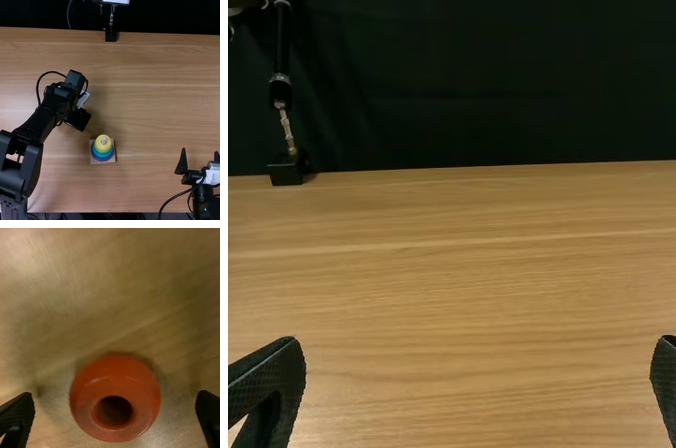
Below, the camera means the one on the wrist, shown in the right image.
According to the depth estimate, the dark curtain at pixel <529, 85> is 65.2 centimeters from the camera.
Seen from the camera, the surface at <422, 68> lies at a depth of 63.4 centimeters.
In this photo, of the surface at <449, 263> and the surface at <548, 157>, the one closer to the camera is the surface at <449, 263>.
